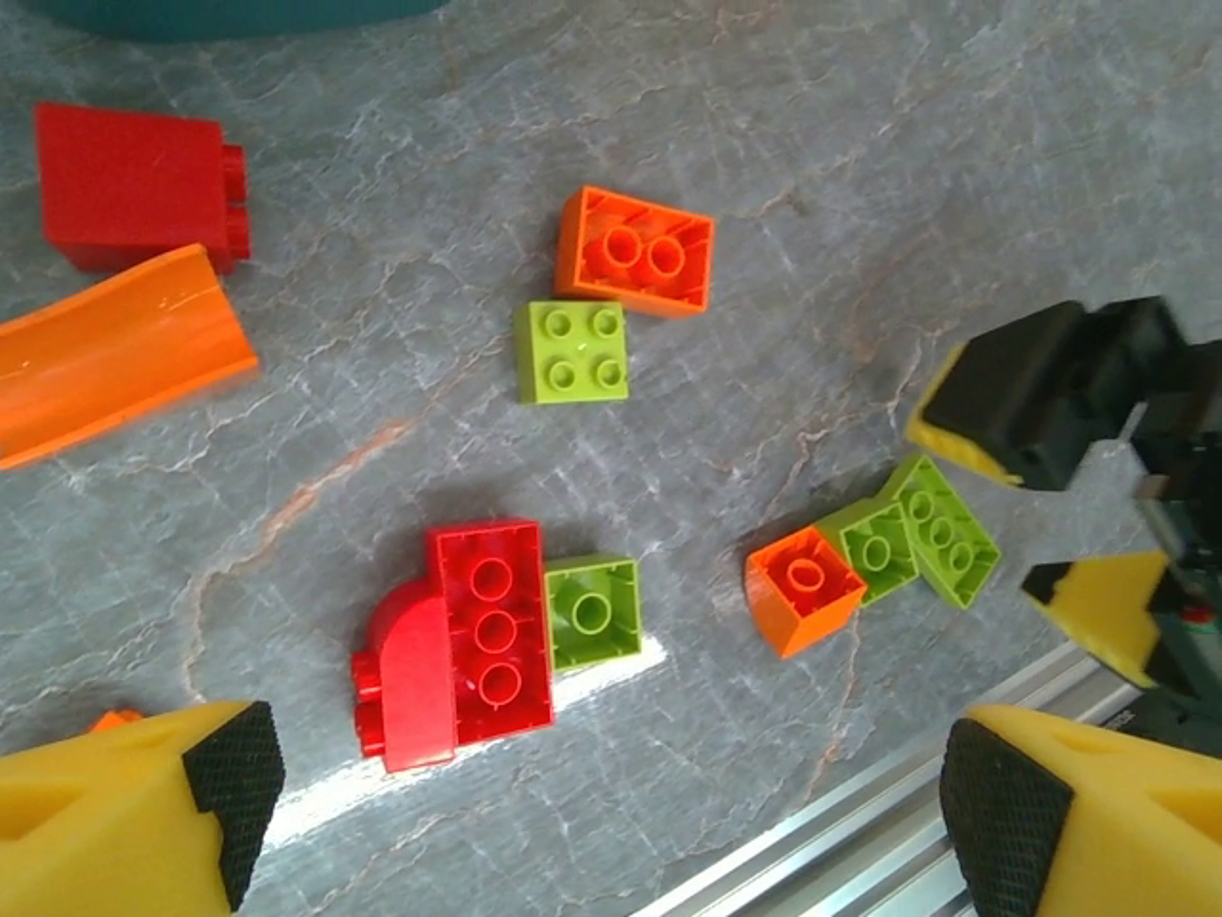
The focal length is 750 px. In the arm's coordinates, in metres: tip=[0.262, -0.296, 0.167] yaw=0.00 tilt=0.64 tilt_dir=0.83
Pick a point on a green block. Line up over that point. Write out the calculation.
Green block: pixel (569, 342)
Going straight down, the gripper lands at: (399, 580)
Offset right in the picture: about 0.052 m
Offset up in the picture: about 0.072 m
Picture right, in the arm's axes = (cos(yaw), sin(yaw)) = (cos(0.00), sin(0.00)) = (1.000, 0.000)
Picture up, in the arm's axes = (-sin(yaw), cos(yaw)) = (0.000, 1.000)
Move = offset right * picture right + offset up * picture up = 0.052 * (1.000, 0.000) + 0.072 * (0.000, 1.000) = (0.052, 0.072) m
Goal = tip + move = (0.262, -0.296) + (0.052, 0.072) = (0.314, -0.224) m
Length of the move = sqrt(0.052^2 + 0.072^2) = 0.089 m
Lined up before the move (within 0.02 m)? 0.089 >= 0.02, so no
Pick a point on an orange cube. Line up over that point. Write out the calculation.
Orange cube: pixel (804, 593)
Going straight down, the gripper lands at: (399, 580)
Offset right in the picture: about 0.140 m
Offset up in the picture: about -0.014 m
Picture right, in the arm's axes = (cos(yaw), sin(yaw)) = (cos(0.00), sin(0.00)) = (1.000, 0.000)
Picture up, in the arm's axes = (-sin(yaw), cos(yaw)) = (0.000, 1.000)
Move = offset right * picture right + offset up * picture up = 0.140 * (1.000, 0.000) + (-0.014) * (0.000, 1.000) = (0.140, -0.014) m
Goal = tip + move = (0.262, -0.296) + (0.140, -0.014) = (0.402, -0.310) m
Length of the move = sqrt(0.140^2 + (-0.014)^2) = 0.141 m
Lined up before the move (within 0.02 m)? 0.141 >= 0.02, so no
